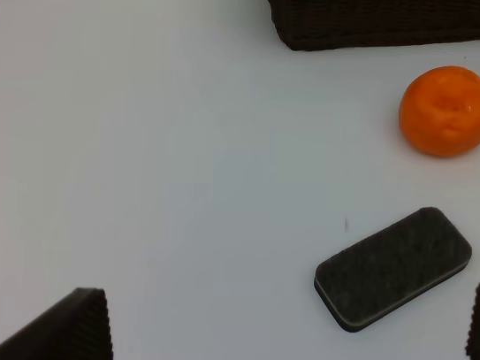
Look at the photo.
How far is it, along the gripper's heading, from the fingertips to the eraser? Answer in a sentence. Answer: The eraser lies ahead of the gripper tips, along the gripper axis, by 219 mm.
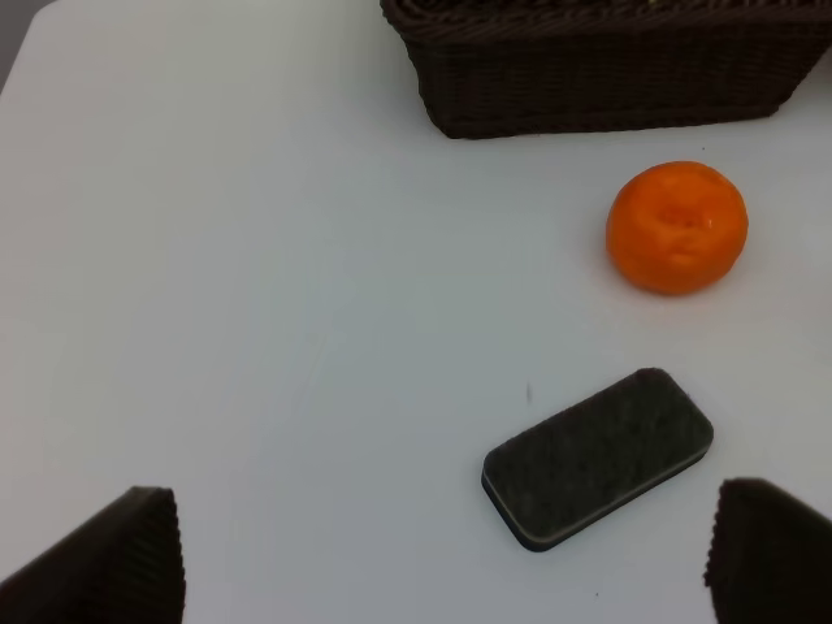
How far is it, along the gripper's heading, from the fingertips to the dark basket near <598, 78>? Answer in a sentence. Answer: The dark basket lies ahead of the gripper tips, along the gripper axis, by 396 mm.
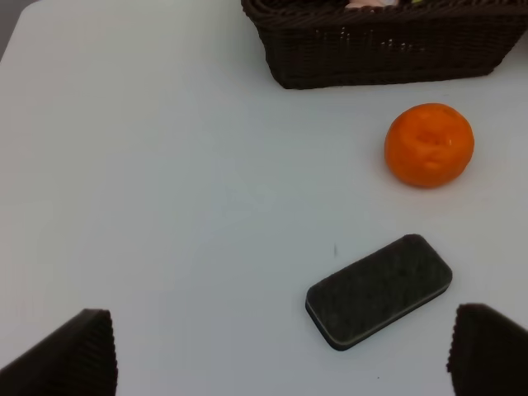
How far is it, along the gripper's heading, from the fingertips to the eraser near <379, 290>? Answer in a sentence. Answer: The eraser near <379, 290> lies ahead of the gripper tips, along the gripper axis, by 220 mm.
